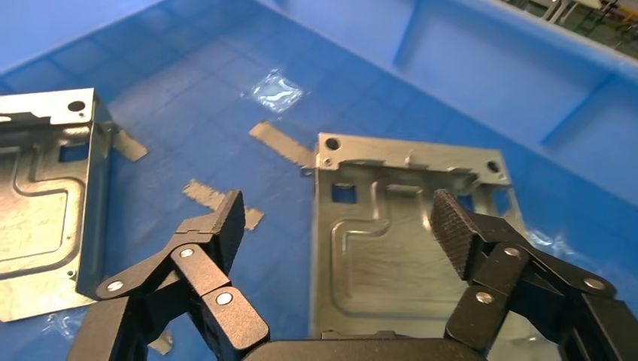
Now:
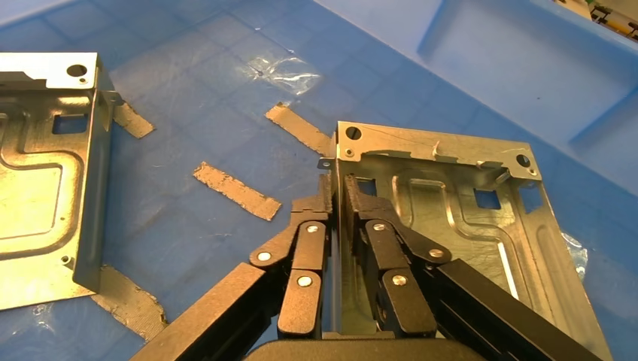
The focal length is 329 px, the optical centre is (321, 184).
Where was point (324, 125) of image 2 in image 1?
[305, 138]
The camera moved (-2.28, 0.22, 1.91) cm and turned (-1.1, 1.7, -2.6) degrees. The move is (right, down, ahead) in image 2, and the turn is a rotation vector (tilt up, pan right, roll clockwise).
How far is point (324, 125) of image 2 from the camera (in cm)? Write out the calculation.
In image 1: (305, 138)
Lens distortion: small
Corrected for the turn = (305, 138) rotated by (1.1, -1.7, 2.6) degrees = (297, 131)
Parallax in x = 297 − 324 = -27 px
Pixels from centre = 297 − 321 = -24 px
Depth = (focal length × move right − pixels from centre × move ahead) ÷ parallax = (329 × (-2.28) − (-24) × 1.91) ÷ (-27) = (-750.12 − (-45.84)) ÷ (-27) = -704.28 ÷ (-27) = 26.1 cm
